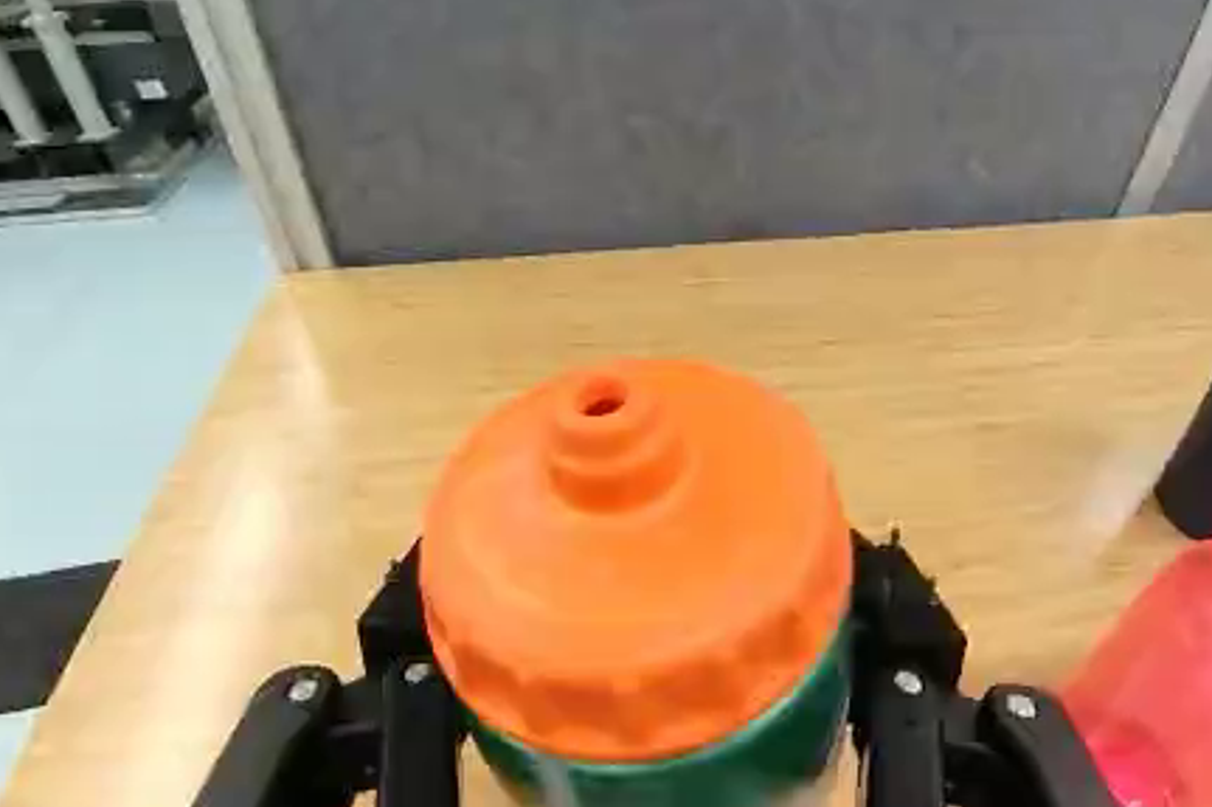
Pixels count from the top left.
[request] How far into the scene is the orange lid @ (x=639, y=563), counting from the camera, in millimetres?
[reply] Approximately 90 millimetres.
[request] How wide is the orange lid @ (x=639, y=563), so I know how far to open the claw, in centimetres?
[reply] Approximately 6.5 centimetres.
